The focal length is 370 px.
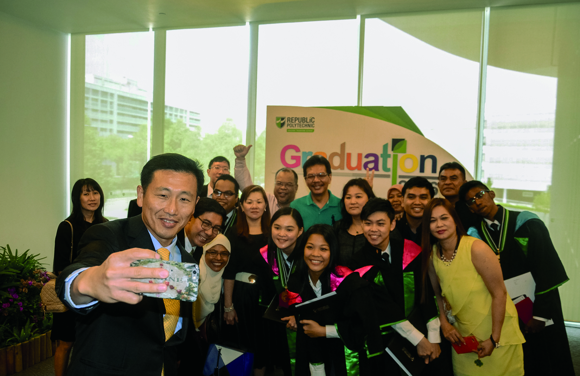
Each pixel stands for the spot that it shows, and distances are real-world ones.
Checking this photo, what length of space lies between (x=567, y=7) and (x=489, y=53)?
1.02 m

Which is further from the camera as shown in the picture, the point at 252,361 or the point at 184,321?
the point at 252,361

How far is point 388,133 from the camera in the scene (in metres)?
4.64

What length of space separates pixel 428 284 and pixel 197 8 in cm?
484

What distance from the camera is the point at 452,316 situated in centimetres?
244

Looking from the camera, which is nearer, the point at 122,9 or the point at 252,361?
the point at 252,361

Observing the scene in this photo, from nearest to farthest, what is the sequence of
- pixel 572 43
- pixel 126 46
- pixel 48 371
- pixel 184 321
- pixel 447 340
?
pixel 184 321
pixel 447 340
pixel 48 371
pixel 572 43
pixel 126 46

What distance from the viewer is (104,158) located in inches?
263

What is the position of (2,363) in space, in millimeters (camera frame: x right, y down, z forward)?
(-2459, 1495, 3166)

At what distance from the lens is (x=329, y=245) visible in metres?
2.48

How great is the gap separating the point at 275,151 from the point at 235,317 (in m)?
2.49

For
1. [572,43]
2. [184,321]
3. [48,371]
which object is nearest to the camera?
[184,321]

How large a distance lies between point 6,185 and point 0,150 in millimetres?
546

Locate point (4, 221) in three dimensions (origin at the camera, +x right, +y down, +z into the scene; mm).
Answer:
(-4435, 518, 5750)

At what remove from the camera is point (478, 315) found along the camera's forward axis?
7.57ft

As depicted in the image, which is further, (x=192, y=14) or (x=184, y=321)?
(x=192, y=14)

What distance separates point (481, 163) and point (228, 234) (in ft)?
12.6

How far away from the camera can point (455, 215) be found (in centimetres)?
245

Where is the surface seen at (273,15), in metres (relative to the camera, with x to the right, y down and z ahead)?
(-0.24, -2.58, 5.54)

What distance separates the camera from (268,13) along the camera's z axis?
17.9 feet

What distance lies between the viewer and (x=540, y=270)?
9.34 ft

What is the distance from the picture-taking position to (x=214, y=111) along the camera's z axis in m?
6.15

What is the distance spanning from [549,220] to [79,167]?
7.62 metres
